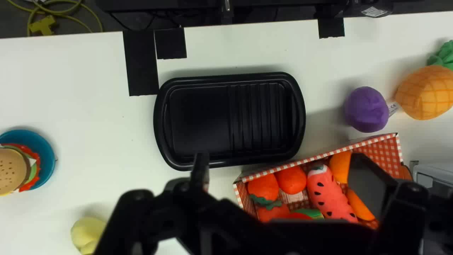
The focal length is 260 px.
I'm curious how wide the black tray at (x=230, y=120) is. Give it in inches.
About 6 inches across.
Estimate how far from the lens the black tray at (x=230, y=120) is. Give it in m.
About 0.47 metres.
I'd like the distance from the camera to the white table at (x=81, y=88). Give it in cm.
Roughly 43 centimetres from the viewpoint.
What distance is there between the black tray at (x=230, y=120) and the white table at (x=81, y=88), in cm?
It's about 25 centimetres.
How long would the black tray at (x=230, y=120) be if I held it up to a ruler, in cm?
It's about 26 centimetres long.
